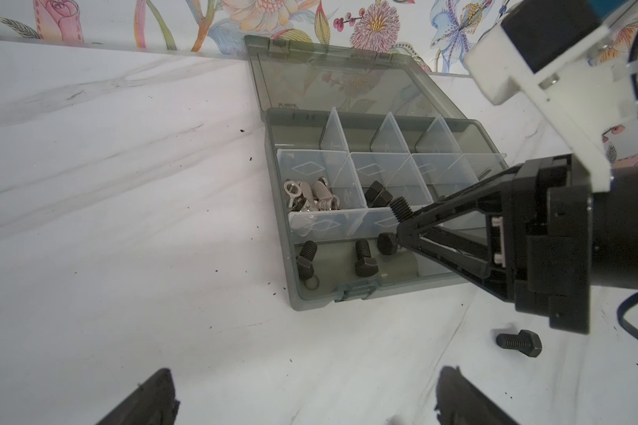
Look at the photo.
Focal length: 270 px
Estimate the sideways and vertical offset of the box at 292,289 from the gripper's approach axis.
1.0 centimeters left, 4.7 centimeters down
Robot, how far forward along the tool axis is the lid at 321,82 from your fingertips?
39.8 centimeters
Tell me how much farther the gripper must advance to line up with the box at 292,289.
11.1 centimeters
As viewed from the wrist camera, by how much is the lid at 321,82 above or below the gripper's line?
9.4 centimeters up
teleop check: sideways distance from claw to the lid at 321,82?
2.8 centimeters right
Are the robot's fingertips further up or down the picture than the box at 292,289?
down
